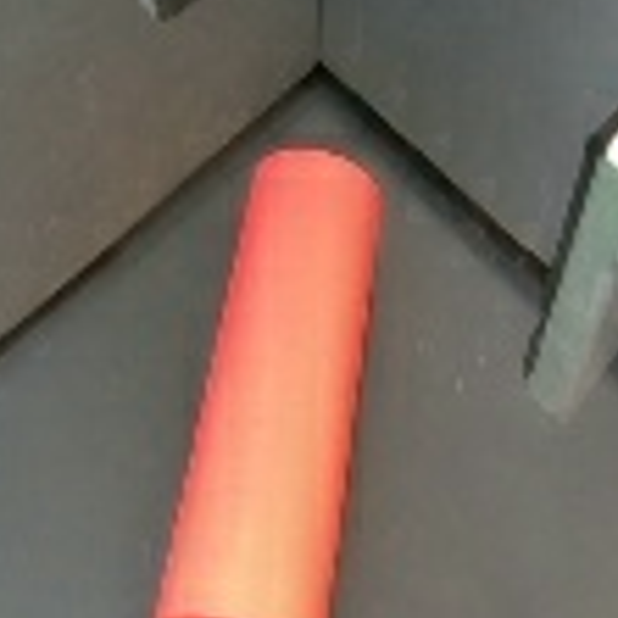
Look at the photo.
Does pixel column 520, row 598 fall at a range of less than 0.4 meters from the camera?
yes

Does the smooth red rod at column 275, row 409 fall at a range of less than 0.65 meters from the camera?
yes

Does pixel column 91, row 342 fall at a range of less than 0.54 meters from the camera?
yes

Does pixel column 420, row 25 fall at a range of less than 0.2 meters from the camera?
no

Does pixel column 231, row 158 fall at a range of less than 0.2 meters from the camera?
no

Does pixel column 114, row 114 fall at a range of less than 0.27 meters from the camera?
no

